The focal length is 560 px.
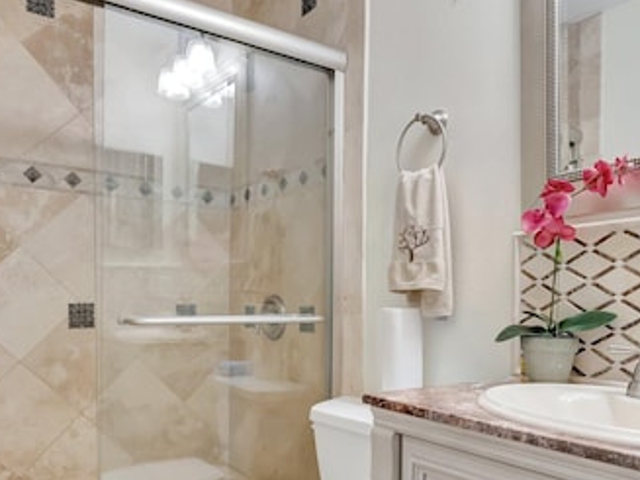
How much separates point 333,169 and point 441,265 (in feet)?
2.01

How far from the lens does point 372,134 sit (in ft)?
5.83

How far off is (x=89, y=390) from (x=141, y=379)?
2.06 ft

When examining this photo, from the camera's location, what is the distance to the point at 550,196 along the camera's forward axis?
1175mm

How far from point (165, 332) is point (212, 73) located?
0.82 metres

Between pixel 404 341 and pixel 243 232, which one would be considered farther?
pixel 243 232

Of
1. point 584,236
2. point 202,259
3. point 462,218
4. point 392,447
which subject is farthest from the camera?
point 202,259

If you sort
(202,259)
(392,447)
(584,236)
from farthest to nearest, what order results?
1. (202,259)
2. (584,236)
3. (392,447)

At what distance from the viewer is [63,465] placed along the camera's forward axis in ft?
6.54

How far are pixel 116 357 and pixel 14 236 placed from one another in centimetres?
78

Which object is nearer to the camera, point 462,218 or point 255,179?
point 462,218

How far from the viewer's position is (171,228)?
1.70 m

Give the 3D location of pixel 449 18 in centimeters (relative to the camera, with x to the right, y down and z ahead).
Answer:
(34, -58, 157)

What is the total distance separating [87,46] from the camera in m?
2.21

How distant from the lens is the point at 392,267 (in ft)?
4.99

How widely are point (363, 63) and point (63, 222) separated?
1222 mm

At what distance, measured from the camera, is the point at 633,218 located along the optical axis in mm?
1128

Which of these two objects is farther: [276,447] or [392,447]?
[276,447]

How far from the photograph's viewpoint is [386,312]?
1.44 metres

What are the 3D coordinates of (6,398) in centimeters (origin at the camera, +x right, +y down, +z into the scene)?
(-111, 57, 192)

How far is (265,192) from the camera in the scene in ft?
6.30

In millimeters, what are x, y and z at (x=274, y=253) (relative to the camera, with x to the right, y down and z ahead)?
(-151, 53, 1880)

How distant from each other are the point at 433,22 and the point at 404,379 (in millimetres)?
973
